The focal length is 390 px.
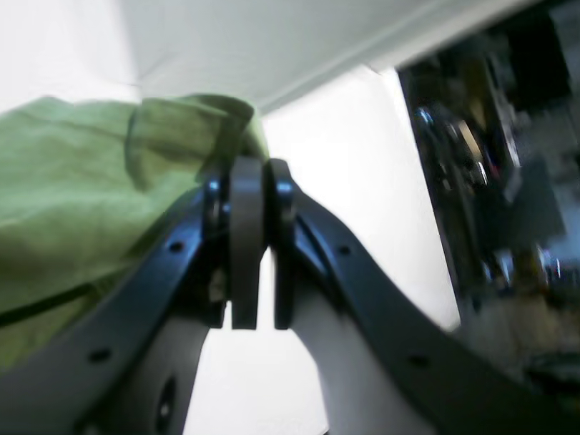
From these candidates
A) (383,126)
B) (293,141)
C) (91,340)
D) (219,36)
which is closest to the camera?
(91,340)

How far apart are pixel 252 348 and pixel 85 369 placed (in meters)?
0.498

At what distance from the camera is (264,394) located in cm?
52.3

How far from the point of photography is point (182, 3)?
1.345ft

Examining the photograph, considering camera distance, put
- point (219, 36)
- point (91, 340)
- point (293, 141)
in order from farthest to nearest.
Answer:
point (293, 141) > point (219, 36) > point (91, 340)

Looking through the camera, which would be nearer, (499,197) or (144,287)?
(144,287)

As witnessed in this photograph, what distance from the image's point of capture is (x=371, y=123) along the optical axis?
42.22 inches

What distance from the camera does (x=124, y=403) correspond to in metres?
0.054

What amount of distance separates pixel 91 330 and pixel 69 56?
1.470ft

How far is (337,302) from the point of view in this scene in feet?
0.234

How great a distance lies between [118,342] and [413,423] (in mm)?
43

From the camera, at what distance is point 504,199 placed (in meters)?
1.285

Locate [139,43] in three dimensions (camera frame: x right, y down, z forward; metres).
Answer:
(-0.179, -0.206, 0.451)

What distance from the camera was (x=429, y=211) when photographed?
1291 mm

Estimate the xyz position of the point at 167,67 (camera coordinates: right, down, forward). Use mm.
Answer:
(-138, -168, 429)

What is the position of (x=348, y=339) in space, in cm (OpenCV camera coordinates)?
(1.0, 2.1, 6.8)

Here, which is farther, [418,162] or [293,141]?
[418,162]

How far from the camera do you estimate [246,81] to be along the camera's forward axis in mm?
372

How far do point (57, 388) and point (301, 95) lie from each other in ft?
1.119

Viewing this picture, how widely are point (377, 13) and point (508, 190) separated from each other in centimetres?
115.9

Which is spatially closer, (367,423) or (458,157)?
(367,423)

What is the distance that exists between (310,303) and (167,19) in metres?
0.437

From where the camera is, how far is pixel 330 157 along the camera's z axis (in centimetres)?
83.3
